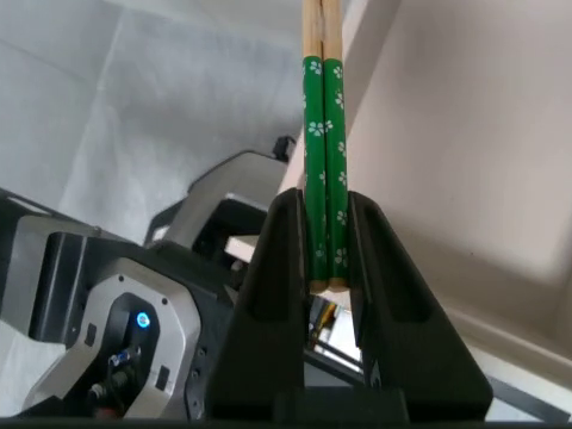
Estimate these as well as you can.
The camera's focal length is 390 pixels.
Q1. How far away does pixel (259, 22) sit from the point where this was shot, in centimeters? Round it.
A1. 80 cm.

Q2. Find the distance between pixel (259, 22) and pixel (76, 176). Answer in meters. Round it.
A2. 0.83 m.

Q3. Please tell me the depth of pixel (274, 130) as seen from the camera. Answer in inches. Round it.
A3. 41 in.

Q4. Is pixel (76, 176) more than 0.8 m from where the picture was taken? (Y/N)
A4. Y.

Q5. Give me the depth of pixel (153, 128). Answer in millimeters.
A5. 1165 mm.

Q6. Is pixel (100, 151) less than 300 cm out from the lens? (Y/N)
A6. Y.

